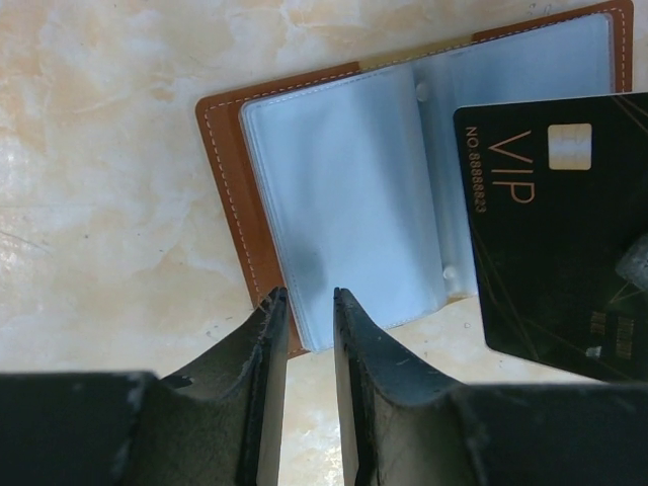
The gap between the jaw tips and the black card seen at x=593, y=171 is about 8.9cm.
